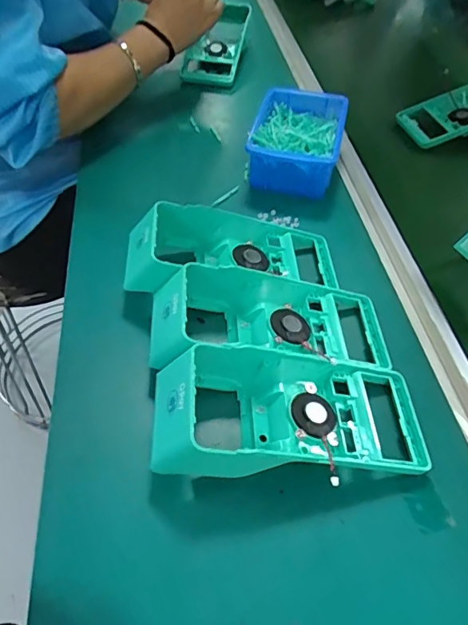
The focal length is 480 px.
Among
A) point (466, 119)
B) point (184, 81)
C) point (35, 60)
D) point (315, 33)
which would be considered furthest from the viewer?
point (315, 33)

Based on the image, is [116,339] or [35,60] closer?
[116,339]

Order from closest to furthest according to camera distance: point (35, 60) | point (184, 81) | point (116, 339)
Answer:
point (116, 339)
point (35, 60)
point (184, 81)

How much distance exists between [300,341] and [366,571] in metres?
0.16

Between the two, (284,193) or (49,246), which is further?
(49,246)

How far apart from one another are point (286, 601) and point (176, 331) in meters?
0.18

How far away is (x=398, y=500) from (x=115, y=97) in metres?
0.52

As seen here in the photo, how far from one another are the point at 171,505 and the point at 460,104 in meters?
0.64

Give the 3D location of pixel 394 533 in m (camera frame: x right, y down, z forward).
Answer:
(0.104, 0.143, 0.310)

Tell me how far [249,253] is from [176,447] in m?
0.20

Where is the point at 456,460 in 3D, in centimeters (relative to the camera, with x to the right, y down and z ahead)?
(16.0, 10.6, 34.4)

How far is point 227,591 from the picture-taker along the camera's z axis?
28.6cm

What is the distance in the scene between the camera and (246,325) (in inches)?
15.83

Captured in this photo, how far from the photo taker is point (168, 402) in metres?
0.32

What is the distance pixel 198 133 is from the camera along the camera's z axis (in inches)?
25.10

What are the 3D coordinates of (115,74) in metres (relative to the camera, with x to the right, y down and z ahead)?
(-0.136, -0.273, 0.551)

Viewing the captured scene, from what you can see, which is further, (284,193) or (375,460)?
(284,193)

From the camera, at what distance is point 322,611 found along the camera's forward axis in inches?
11.08

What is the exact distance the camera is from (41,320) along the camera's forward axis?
1.20m

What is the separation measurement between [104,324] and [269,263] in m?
0.16

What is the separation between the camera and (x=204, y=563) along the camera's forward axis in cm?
29.5

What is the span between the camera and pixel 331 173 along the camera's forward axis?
0.52 meters

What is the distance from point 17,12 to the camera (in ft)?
1.50
